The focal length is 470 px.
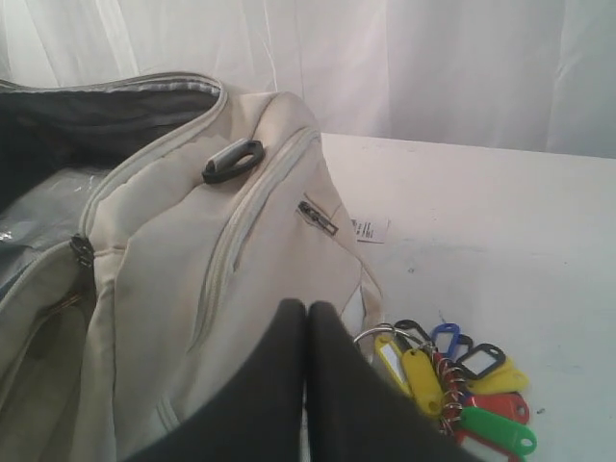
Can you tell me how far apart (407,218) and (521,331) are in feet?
0.624

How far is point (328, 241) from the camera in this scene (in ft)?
1.356

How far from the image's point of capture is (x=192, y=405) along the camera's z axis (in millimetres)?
241

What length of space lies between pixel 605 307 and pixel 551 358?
0.270ft

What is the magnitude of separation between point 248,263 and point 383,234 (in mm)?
286

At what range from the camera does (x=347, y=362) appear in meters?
0.087

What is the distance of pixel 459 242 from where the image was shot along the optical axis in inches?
19.87

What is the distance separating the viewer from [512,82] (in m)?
0.695

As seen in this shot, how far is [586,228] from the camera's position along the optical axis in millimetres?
500

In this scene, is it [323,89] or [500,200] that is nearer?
[500,200]

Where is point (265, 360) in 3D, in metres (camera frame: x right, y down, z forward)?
(-0.008, 0.027, 0.087)

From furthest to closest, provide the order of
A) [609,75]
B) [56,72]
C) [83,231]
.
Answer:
[56,72], [609,75], [83,231]

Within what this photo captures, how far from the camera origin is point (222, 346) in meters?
0.253

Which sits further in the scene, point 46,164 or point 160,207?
point 46,164

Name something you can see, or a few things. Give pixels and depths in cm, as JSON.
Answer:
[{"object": "small white paper tag", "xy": [368, 228], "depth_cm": 54.3}]

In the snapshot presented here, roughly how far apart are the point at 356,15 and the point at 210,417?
0.755 meters

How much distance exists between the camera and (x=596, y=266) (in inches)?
17.73

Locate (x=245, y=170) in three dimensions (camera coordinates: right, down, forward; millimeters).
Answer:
(-39, -25, 305)
